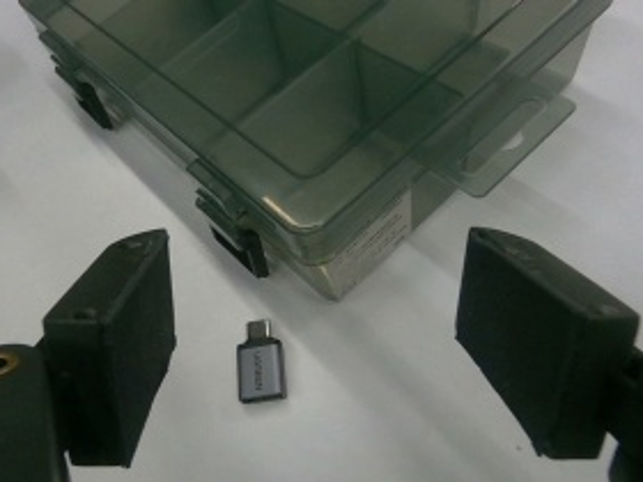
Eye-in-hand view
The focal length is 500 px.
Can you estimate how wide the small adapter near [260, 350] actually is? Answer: about 1.3 centimeters
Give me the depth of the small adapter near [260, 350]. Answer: about 15.9 centimeters
